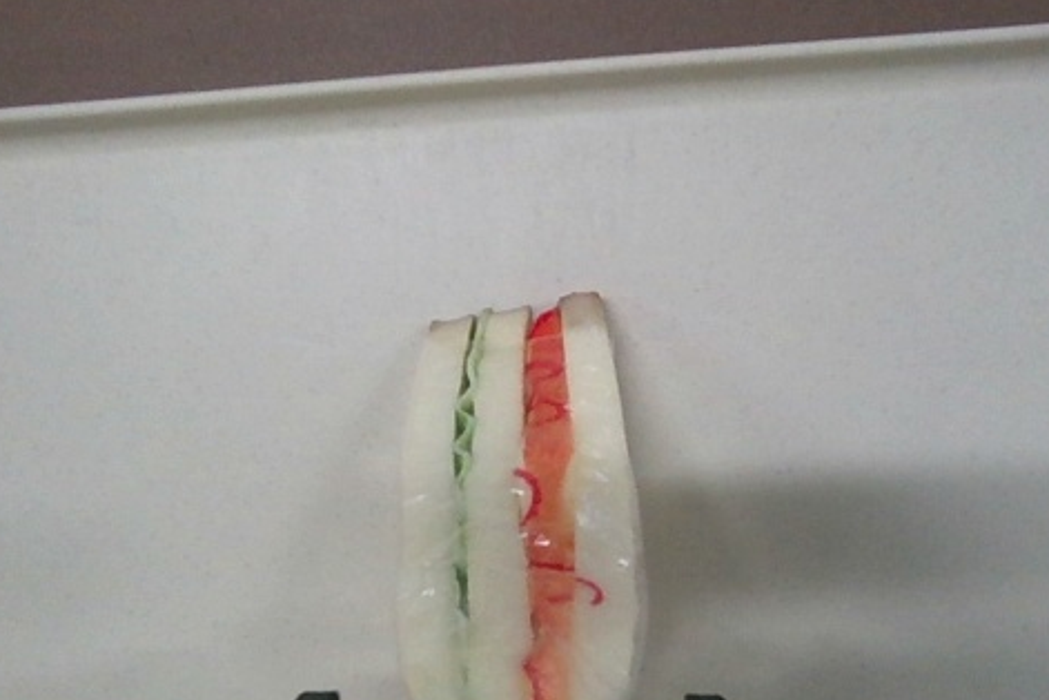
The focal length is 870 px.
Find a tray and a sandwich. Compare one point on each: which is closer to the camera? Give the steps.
Tray: pixel (932, 348), depth ~ 22.7 cm
Sandwich: pixel (520, 574), depth ~ 17.3 cm
Depths: 17.3 < 22.7
Answer: sandwich
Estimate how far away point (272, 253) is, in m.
0.23
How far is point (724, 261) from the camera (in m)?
0.23
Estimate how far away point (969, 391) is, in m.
0.23
